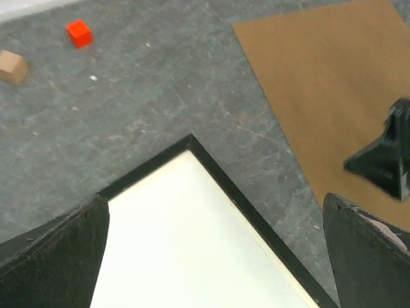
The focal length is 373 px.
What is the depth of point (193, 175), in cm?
47.8
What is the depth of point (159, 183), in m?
0.468
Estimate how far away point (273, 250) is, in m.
0.446
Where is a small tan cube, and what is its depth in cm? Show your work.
Position in the image: (9, 66)
Edge pixels: (1, 79), (18, 55)
Span in pixels = √((18 - 1)² + (79 - 55)²) = 29 px
Actual span ≈ 4.0 cm
Depth = focal length · actual span / span in pixels = 373 · 4.0 / 29 = 51.4 cm
